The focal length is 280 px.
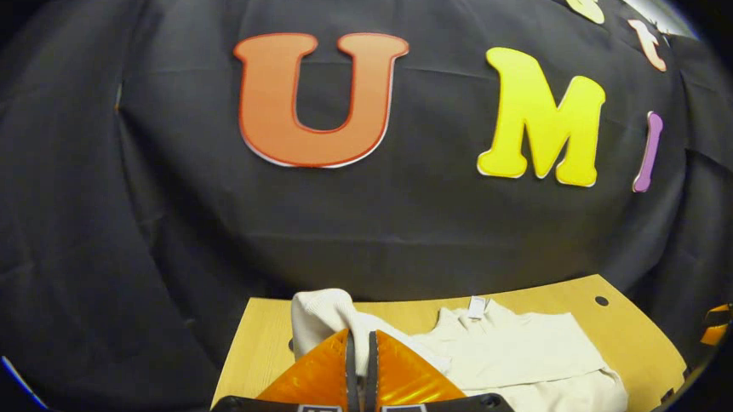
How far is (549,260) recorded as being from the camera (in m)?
0.567

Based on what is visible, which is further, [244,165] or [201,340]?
[201,340]

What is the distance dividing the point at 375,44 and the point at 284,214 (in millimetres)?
389

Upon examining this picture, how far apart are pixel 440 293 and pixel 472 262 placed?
0.375ft

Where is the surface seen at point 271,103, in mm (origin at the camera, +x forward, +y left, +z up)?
(422, 164, 204)

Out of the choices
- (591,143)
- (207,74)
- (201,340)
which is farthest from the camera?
(201,340)

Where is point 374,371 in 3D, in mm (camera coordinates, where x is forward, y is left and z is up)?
(89, -3, -74)

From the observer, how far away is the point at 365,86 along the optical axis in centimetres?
42.5

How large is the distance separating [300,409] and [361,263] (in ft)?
1.608

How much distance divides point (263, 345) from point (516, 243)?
0.573m

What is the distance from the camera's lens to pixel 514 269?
0.571 m

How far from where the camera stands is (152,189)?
0.424 metres

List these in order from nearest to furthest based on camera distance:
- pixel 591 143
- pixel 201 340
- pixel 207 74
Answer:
pixel 207 74
pixel 591 143
pixel 201 340

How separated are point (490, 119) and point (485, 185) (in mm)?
143

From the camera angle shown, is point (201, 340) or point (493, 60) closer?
point (493, 60)

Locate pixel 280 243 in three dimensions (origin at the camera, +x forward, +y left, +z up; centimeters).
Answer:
(51.6, 17.1, -8.4)

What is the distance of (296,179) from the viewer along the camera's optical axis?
46.9 cm

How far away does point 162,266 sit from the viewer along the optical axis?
0.473m

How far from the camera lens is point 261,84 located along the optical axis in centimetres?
40.8

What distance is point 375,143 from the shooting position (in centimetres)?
45.6

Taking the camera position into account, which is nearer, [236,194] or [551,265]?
[236,194]

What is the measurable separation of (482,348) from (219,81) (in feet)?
2.393

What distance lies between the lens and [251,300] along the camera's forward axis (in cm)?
52.9
